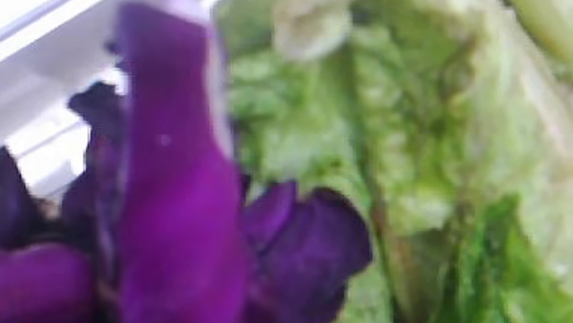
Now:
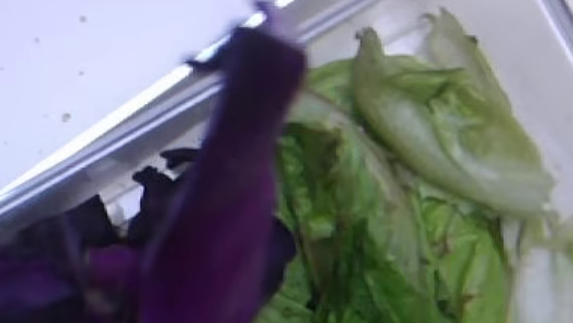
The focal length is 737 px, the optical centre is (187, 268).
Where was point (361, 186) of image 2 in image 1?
[509, 130]
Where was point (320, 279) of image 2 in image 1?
[414, 305]
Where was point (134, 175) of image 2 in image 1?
[72, 101]
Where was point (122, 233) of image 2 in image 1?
[52, 212]
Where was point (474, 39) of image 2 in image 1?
out of view
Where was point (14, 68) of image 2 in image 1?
out of view
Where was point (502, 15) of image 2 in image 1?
out of view
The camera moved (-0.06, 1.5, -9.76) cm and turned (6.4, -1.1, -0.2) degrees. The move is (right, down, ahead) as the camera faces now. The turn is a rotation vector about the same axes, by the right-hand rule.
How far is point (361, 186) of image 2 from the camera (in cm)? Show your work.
In image 1: (509, 130)
Lens distortion: small
With the camera's turn undone = (509, 130) rotated by (-6.4, 1.1, 0.2) degrees = (522, 214)
Disparity in x = 522 - 361 = 161 px
Pixels from centre = 522 - 187 = 335 px
Depth = (focal length * move right - pixels from centre * move ahead) / disparity = (737 * (-0.06) - 335 * (-9.76)) / 161 = (-44.22 - (-3269.6)) / 161 = 3225.38 / 161 = 20.0 cm
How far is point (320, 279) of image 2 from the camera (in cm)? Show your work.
In image 1: (414, 305)
Lens distortion: small
With the camera's turn undone = (414, 305) rotated by (-6.4, 1.1, 0.2) degrees = (432, 390)
Disparity in x = 432 - 320 = 112 px
Pixels from centre = 432 - 187 = 245 px
Depth = (focal length * move right - pixels from centre * move ahead) / disparity = (737 * (-0.06) - 245 * (-9.76)) / 112 = (-44.22 - (-2391.2)) / 112 = 2346.98 / 112 = 21.0 cm
